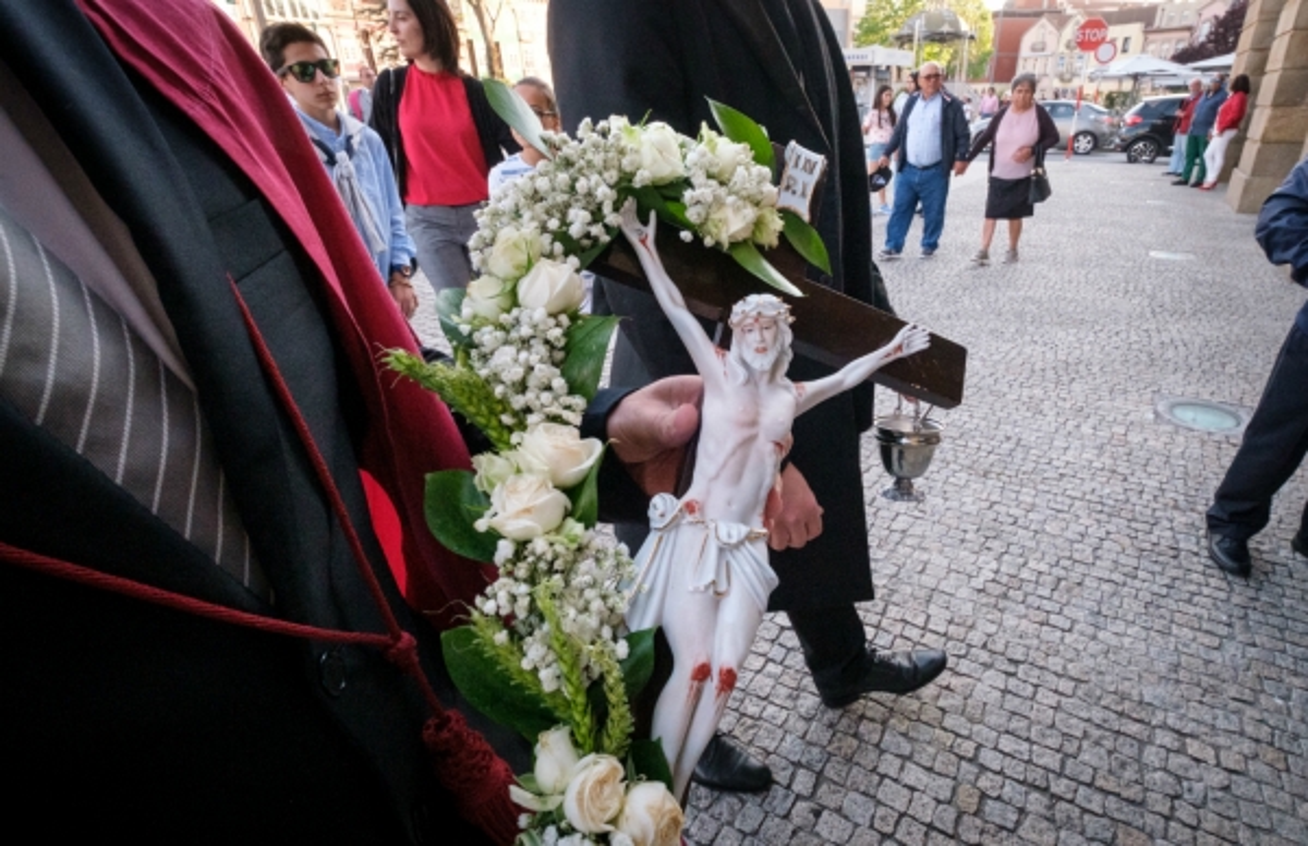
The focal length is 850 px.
Give the range difference of the gray trousers at column 443, row 243 relative to the point at column 949, row 607. Answer: Just about 0.90m.
Let me know the depth of the point at column 57, row 561. Answer: I'd say 0.60m.
Between the gray trousers at column 443, row 243 and the black shoe at column 888, row 674, what's the distance? Answer: Close to 1.98m.
Find the real distance, not the image one, between the point at column 801, row 513 and the man with sunglasses at column 345, row 153. Answer: Around 1.84m, point to point.
